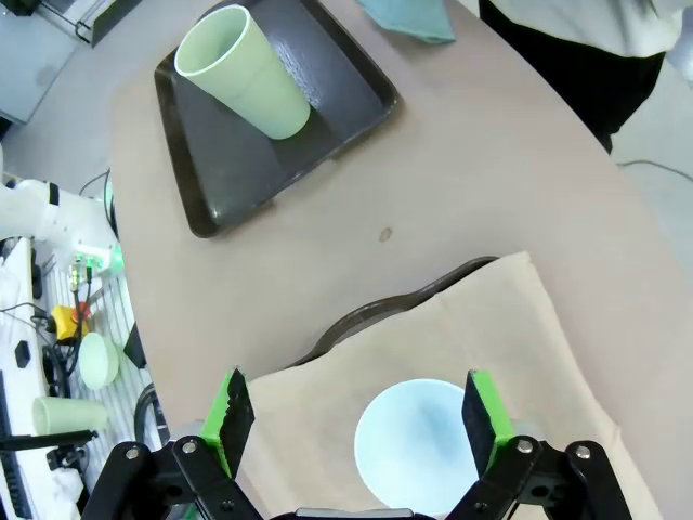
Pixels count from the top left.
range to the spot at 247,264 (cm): 43.5
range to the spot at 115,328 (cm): 70.1
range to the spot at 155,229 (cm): 50.5
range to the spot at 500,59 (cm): 37.0
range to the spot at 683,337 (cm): 26.2
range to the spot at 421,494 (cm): 27.3
